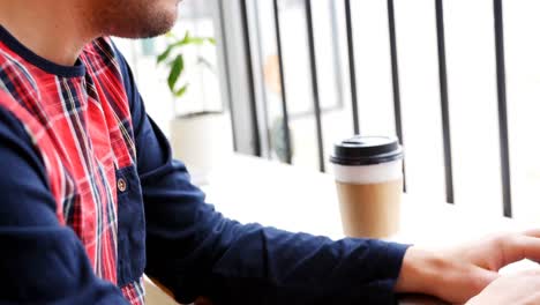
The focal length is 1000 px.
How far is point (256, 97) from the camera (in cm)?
200.2
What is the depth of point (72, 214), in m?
1.063
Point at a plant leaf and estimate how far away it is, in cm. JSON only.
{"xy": [175, 72], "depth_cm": 177.7}
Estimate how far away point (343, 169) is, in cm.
133.0
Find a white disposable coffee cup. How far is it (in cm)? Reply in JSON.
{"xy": [369, 185], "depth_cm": 131.4}
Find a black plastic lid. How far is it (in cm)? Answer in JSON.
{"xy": [367, 150], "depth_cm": 131.6}
